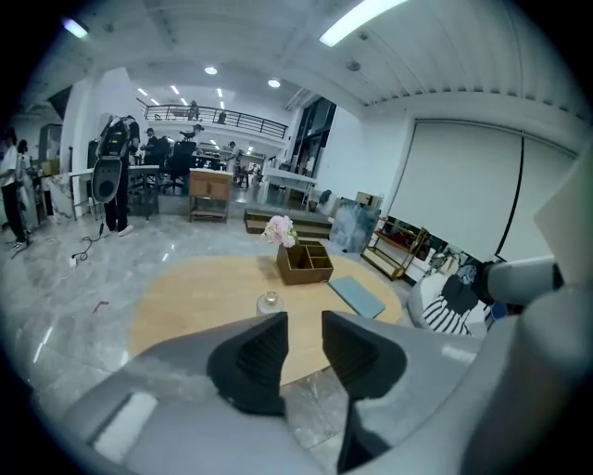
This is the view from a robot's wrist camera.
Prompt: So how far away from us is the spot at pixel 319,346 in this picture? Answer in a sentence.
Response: The estimated depth of the spot at pixel 319,346 from the camera is 30.4 cm.

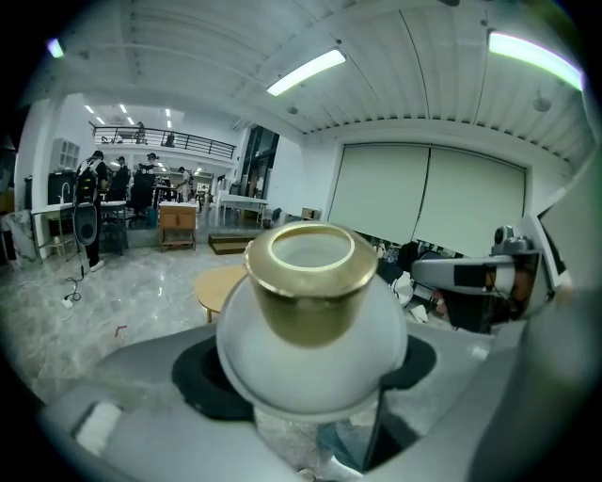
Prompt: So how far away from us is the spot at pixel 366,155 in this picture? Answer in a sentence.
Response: The estimated depth of the spot at pixel 366,155 from the camera is 230.8 cm.

